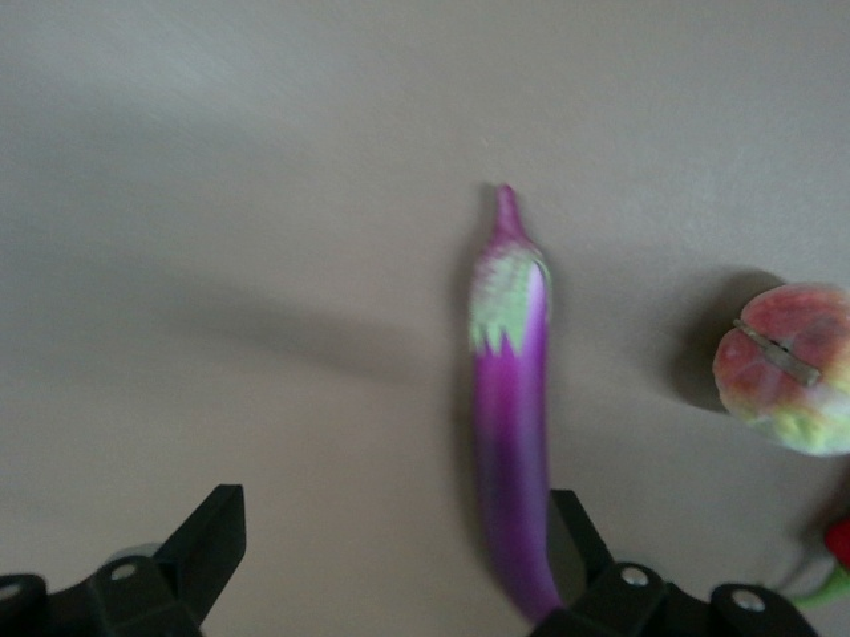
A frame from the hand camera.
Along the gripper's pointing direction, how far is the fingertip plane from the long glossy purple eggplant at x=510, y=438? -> The long glossy purple eggplant at x=510, y=438: 0.082 m.
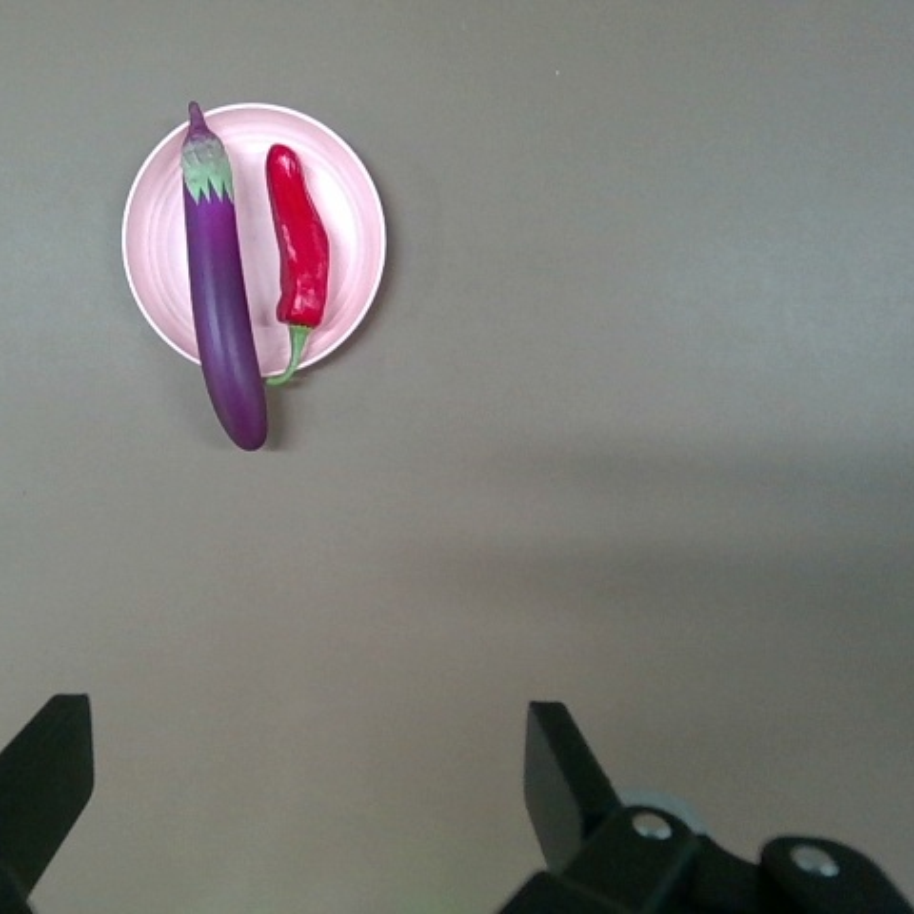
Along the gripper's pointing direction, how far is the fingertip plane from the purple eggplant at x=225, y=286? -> The purple eggplant at x=225, y=286: 0.375 m.
